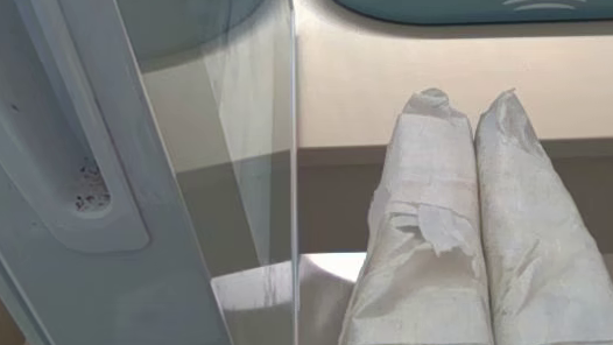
**How far apart are point 590,25 and point 304,11 in real space, point to point? I need it in meters. Digits only.**
0.205

**Find the depth of point 445,15. I need it in meters. Digits only.**
0.526

**Determine whether point 399,8 is positioned at a distance of less than 0.2 metres from the camera. True or false?**
false

**Tell me how far into the scene point 304,11 sits, measured from the camera. I need it in meters. Digits only.**
0.564

**How far is point 590,25 from me, looking through this camera? I need it in meters. Digits only.**
0.510

